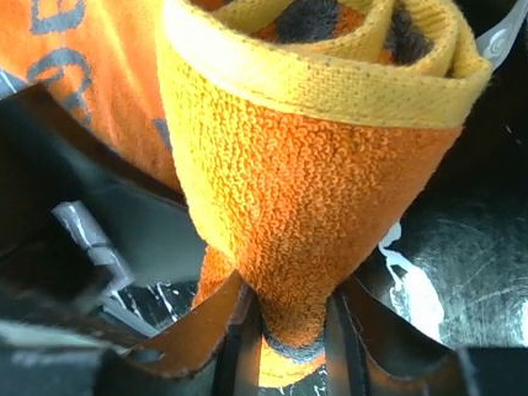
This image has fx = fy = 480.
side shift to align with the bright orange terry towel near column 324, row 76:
0.6 cm to the right
